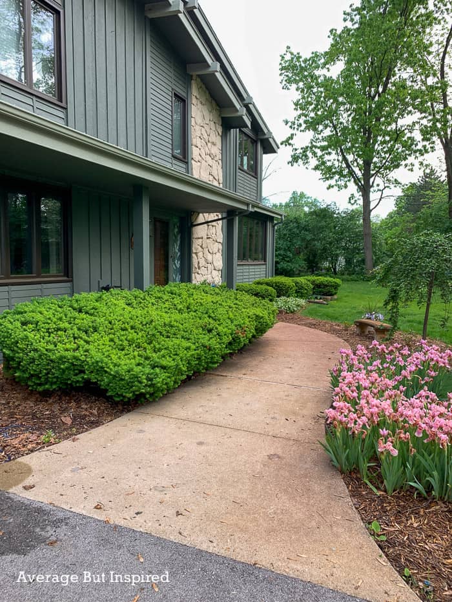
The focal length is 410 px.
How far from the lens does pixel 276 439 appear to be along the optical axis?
11.6ft

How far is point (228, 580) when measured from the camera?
6.37ft

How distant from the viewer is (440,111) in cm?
2128

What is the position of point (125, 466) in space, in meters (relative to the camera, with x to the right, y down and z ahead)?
(-0.74, 1.22, 3.01)

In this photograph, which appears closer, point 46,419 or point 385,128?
point 46,419

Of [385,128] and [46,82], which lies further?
[385,128]

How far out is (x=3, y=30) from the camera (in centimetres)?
566

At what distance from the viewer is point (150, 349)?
437 cm

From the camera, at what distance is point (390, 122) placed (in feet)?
73.8

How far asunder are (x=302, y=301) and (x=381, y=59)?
1651cm

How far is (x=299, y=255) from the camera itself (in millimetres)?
23453

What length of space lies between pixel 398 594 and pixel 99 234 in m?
7.14

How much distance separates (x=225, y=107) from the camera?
12016 millimetres

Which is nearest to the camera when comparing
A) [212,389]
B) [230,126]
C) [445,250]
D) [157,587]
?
[157,587]

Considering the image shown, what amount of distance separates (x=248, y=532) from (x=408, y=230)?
33096mm

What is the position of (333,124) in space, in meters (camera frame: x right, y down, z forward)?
(6.33, -10.39, 24.09)

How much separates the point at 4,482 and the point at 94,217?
5633mm

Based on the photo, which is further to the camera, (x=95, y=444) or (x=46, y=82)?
(x=46, y=82)

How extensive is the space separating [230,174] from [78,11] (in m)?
6.96

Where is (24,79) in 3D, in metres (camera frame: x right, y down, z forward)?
(-2.90, -3.19, 5.87)

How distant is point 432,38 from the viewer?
69.8 ft

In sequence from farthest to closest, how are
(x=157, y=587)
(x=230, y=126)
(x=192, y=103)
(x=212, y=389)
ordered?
(x=230, y=126)
(x=192, y=103)
(x=212, y=389)
(x=157, y=587)

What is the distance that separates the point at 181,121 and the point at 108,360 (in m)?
8.14
